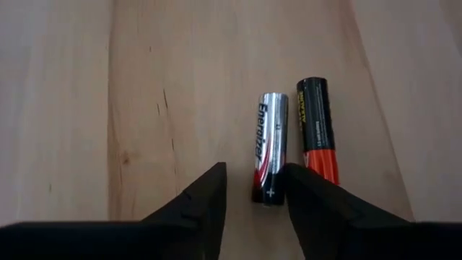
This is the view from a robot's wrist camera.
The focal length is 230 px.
Query: To get the tool pointing straight at the black-and-orange battery at (x=312, y=86), which way do I go and by how much?
[1] left: 2.6cm, down: 3.9cm
[2] right: 2.6cm, up: 3.9cm
[3] right: 2.6cm, down: 3.9cm
[4] left: 2.6cm, up: 3.9cm
Result: [2]
Query: What's the forward offset of the black-and-orange battery at (x=312, y=86) from the fingertips along the tool axis?
Result: 0.9cm
Query: How does the arm need to move the fingertips, in the gripper frame, to reach the small battery at (x=273, y=104)?
[1] right: 0.8cm, up: 3.2cm, forward: 0.5cm
[2] right: 0.8cm, down: 3.2cm, forward: 0.5cm
Result: [1]
